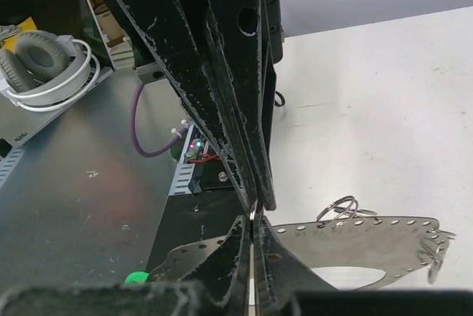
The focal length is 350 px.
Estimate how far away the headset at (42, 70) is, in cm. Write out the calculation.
True span ≈ 18.5 cm
Edges: (6, 97), (83, 41)
Span in pixels = √((83 − 6)² + (97 − 41)²) = 95 px
Distance = focal length × true span / span in pixels = 350 × 18.5 / 95 = 68.2 cm
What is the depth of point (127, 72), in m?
0.724
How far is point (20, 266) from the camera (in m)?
0.467
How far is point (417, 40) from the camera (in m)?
0.560
